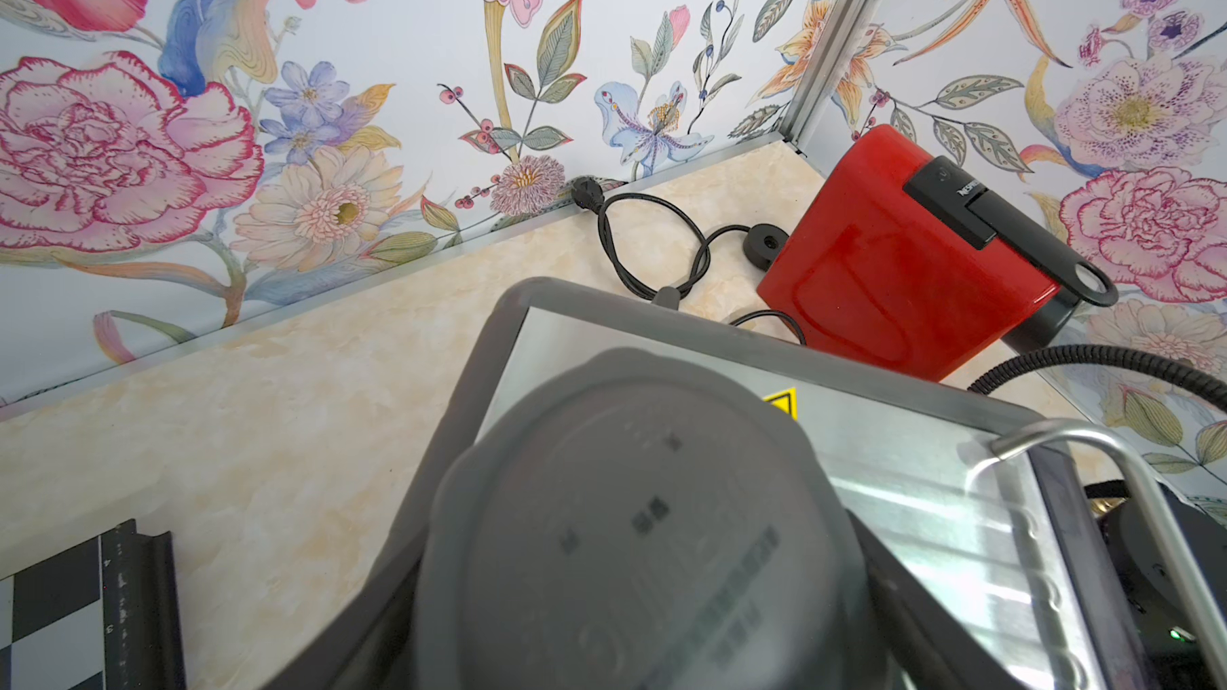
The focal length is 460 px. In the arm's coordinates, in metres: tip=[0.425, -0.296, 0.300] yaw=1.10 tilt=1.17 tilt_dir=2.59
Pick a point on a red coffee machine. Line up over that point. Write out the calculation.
Red coffee machine: at (911, 271)
Spot straight below the gripper: (646, 538)
Error right in the image ≈ 0.251 m
Error up in the image ≈ 0.225 m
Image right, in the arm's axes = (cos(yaw), sin(yaw)) = (cos(1.10), sin(1.10)) = (0.454, 0.891)
Image up, in the arm's axes = (-sin(yaw), cos(yaw)) = (-0.891, 0.454)
Move = error right * image right + error up * image up = 0.251 * (0.454, 0.891) + 0.225 * (-0.891, 0.454) = (-0.087, 0.326) m
Target = tip + move = (0.425, -0.296) + (-0.087, 0.326) = (0.338, 0.030) m
Distance to move = sqrt((-0.087)^2 + 0.326^2) = 0.337 m
Lined up to begin with (within 0.02 m)? 0.337 >= 0.02, so no
